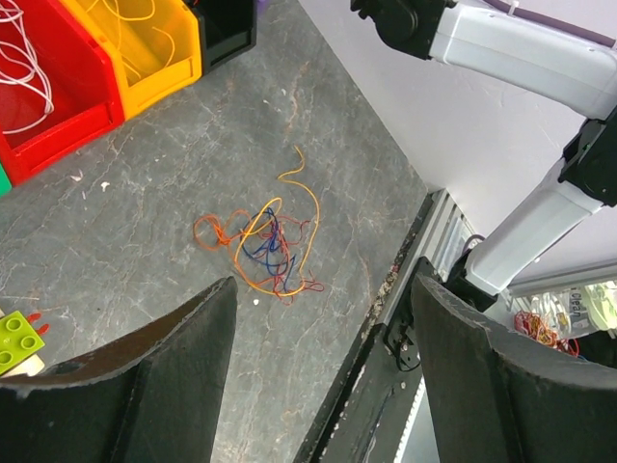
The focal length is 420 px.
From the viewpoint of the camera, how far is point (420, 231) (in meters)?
0.783

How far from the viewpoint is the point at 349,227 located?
64.4cm

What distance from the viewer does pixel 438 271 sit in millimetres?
768

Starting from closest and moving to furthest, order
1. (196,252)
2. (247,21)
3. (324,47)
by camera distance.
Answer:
(196,252)
(247,21)
(324,47)

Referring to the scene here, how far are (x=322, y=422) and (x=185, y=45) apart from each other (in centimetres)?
46.9

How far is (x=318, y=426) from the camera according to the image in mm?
503

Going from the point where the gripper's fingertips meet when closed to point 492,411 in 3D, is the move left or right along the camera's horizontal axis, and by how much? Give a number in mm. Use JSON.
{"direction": "right", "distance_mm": 29}

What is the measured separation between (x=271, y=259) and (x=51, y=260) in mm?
237

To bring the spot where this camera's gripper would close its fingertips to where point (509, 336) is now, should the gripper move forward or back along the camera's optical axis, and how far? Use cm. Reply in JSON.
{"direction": "back", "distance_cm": 6.0}

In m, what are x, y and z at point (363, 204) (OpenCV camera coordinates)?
(0.092, -0.045, 0.682)

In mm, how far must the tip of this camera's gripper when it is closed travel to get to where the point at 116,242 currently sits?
324

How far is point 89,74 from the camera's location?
38.6 cm

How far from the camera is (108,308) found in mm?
389

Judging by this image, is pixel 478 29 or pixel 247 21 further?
pixel 247 21

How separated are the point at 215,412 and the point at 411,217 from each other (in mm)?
683

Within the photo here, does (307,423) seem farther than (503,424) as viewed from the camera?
Yes

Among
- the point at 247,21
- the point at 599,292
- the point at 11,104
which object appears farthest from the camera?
the point at 599,292

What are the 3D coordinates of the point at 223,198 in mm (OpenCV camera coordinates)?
(-102, -40, 505)

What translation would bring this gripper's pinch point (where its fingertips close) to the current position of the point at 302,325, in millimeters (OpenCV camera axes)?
(-13, 100, 379)

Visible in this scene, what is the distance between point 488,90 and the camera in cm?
71.4

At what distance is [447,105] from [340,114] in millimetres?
215

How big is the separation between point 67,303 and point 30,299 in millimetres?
27

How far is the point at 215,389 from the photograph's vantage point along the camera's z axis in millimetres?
121

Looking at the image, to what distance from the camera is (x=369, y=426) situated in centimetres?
55.0

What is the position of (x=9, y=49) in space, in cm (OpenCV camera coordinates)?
(-27.3, -16.6, 39.1)

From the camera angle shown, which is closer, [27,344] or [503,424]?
[503,424]

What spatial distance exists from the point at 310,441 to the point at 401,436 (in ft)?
0.534
